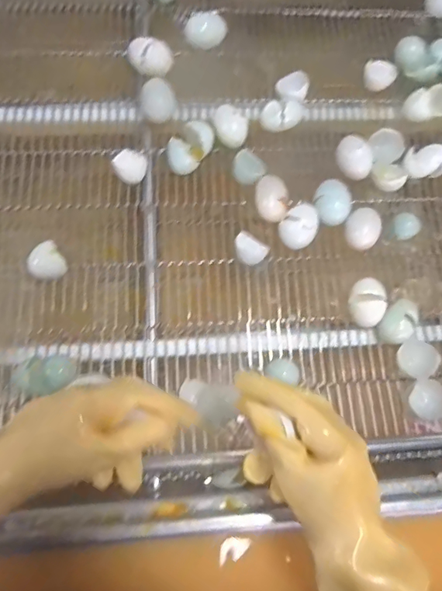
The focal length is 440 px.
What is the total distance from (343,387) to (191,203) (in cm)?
30.8

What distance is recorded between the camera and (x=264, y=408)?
13.99 inches

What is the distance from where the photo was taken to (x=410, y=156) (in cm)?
61.4

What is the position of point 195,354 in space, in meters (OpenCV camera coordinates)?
(-0.032, 0.072, 0.543)

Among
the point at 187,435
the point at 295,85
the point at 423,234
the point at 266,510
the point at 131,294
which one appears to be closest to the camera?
the point at 266,510

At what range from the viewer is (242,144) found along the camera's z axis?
62.0cm

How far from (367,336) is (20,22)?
2.783ft

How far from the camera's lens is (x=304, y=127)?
0.649 meters

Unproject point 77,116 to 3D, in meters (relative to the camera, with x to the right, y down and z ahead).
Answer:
(-0.201, -0.250, 0.630)

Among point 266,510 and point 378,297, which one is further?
point 378,297

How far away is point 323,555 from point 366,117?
1.920 feet

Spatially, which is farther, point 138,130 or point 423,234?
point 423,234

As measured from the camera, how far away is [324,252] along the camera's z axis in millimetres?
591

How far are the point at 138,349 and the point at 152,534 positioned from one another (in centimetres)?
20.7

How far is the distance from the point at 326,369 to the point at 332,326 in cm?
5.5

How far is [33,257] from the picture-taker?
53.5 centimetres

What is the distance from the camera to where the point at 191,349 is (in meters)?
0.543

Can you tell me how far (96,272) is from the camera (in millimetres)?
560

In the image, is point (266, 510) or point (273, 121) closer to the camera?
point (266, 510)

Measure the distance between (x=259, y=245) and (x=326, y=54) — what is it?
605 mm

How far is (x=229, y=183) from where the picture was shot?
0.607 meters

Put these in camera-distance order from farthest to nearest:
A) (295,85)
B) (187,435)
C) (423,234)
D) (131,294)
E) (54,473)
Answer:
(423,234) → (295,85) → (131,294) → (187,435) → (54,473)

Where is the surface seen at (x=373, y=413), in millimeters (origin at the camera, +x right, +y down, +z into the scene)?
(182, 141, 525)
